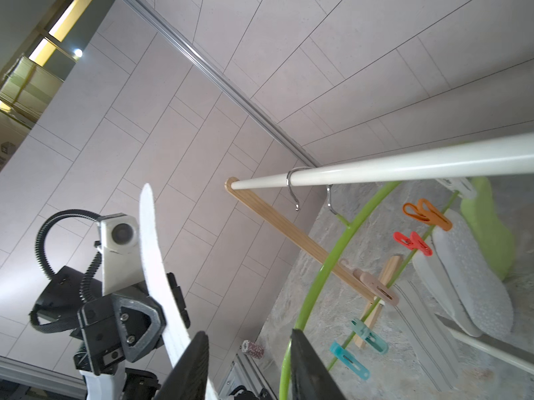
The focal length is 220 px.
Input: Report the horizontal and vertical correction that brings the gripper in line with the pale teal plastic clothespin at (341, 353).
[A] 11.6 cm left, then 17.8 cm up [B] 11.6 cm left, then 17.8 cm down [C] 11.6 cm right, then 17.8 cm up [D] 11.6 cm right, then 17.8 cm down
Output: [D] 11.6 cm right, then 17.8 cm down
Input: How far to go forward till I'm level with the pale teal plastic clothespin at (341, 353)?
[A] 3.6 cm [B] 11.1 cm [C] 2.1 cm [D] 6.3 cm
Output: [B] 11.1 cm
Input: Measure how far the white dotted insole at (481, 290) is from the gripper's fingertips.
[A] 38.7 cm [B] 11.4 cm [C] 21.0 cm [D] 6.2 cm
Output: [A] 38.7 cm
Input: how far do the fingers have to go forward to get to the red clothespin at (412, 242)
[A] 26.2 cm [B] 17.9 cm [C] 38.4 cm [D] 12.2 cm
Output: [B] 17.9 cm
